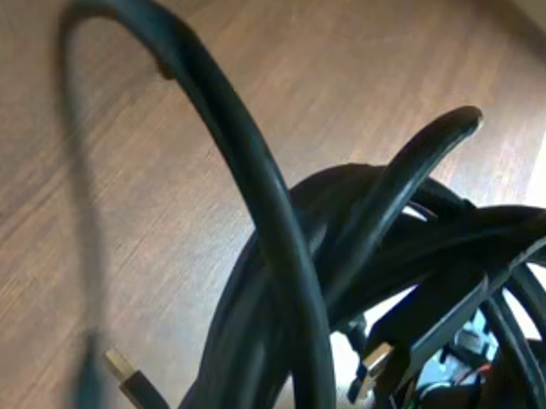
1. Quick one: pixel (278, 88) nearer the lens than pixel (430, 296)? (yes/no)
No
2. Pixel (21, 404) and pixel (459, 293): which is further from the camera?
pixel (21, 404)
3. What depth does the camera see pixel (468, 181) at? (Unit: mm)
641
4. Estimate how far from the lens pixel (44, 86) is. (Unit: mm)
452
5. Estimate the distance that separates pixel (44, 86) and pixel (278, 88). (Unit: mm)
211
